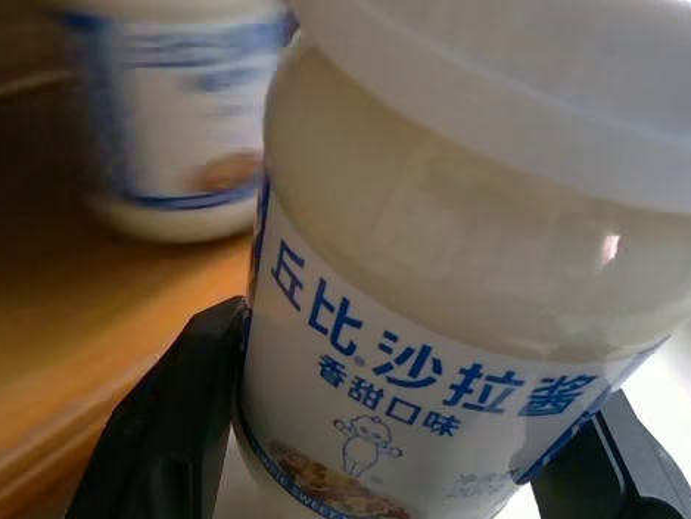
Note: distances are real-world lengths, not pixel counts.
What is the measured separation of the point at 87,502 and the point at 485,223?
5.3cm

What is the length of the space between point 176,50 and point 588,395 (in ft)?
0.34

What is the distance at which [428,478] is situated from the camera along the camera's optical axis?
73 millimetres

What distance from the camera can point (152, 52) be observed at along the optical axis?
0.404 ft

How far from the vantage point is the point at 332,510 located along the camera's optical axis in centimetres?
8.2

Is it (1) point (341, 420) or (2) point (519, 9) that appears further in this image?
(1) point (341, 420)

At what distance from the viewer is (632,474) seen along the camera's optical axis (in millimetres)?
70

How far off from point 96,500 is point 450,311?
1.77 inches

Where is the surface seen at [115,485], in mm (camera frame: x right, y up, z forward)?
(-26, -26, 66)

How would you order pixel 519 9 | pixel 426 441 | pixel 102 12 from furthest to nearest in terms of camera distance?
pixel 102 12, pixel 426 441, pixel 519 9

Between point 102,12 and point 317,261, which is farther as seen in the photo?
point 102,12

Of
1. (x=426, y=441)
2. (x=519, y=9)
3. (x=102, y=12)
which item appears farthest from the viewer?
(x=102, y=12)

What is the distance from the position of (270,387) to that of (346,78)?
40 millimetres

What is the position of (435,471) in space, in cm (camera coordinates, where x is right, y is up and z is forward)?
(1.1, -2.6, 7.1)

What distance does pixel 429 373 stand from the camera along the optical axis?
6.0 centimetres

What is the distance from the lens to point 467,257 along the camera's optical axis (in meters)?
0.05

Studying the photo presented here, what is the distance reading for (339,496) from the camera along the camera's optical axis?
7.9 cm

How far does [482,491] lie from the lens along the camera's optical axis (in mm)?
76

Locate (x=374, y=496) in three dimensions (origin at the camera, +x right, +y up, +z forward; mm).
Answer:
(4, -32, 77)

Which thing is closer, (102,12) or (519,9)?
(519,9)

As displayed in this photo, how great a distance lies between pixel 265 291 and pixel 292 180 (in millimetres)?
16

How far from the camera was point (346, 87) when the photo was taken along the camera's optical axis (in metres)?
0.06

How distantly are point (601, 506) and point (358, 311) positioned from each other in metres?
0.04
